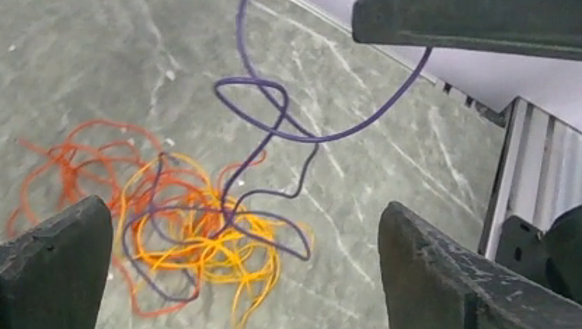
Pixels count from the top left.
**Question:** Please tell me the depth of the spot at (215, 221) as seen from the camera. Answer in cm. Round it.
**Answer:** Roughly 47 cm.

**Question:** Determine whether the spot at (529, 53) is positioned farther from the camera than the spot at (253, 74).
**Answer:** no

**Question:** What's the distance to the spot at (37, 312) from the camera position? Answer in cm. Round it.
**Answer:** It's about 10 cm away.

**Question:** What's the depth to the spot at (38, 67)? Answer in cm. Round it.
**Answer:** Maybe 49 cm.

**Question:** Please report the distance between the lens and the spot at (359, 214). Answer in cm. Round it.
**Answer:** That's 53 cm.

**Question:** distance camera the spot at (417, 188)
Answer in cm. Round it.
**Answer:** It's roughly 57 cm from the lens.

